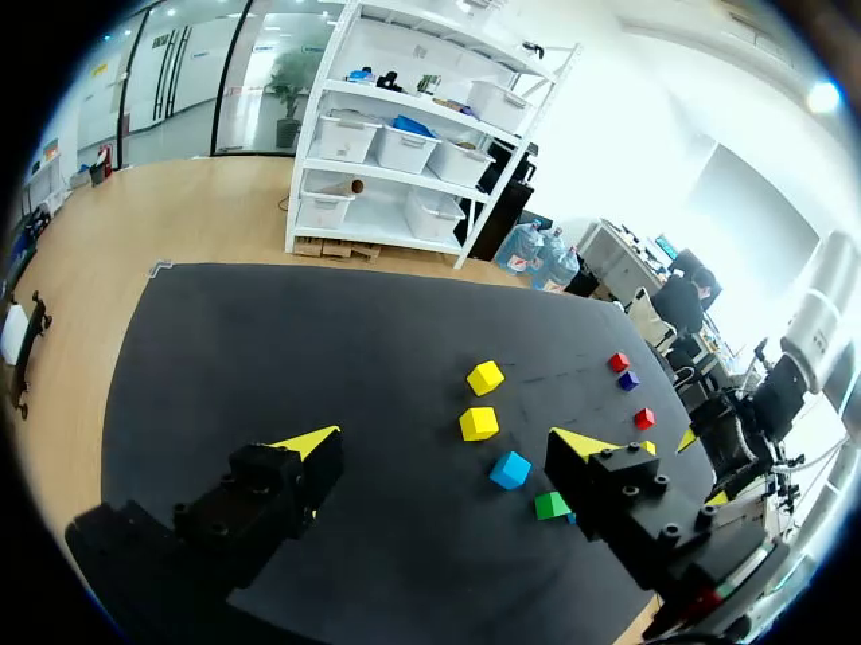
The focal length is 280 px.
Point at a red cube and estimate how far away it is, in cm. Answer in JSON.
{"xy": [643, 419], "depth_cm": 43.5}
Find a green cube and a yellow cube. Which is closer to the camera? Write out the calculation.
Green cube: at (552, 507), depth ~ 25.1 cm
Yellow cube: at (479, 426), depth ~ 29.1 cm
Comparison: 25.1 < 29.1
Closer to the camera: green cube
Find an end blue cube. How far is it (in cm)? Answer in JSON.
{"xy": [628, 382], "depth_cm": 49.7}
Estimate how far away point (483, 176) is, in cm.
164.5
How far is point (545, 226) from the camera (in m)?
2.33
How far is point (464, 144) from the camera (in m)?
1.39
